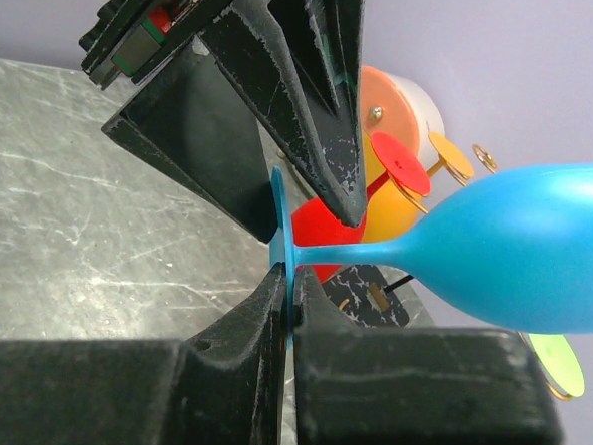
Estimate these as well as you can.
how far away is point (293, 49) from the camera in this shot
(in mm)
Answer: Approx. 124 mm
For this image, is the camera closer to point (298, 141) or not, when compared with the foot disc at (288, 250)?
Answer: Yep
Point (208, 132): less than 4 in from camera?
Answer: Nope
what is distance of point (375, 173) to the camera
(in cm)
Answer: Approx. 38.4 cm
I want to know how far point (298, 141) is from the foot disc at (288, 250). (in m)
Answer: Approx. 0.043 m
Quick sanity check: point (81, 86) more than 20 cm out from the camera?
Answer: Yep
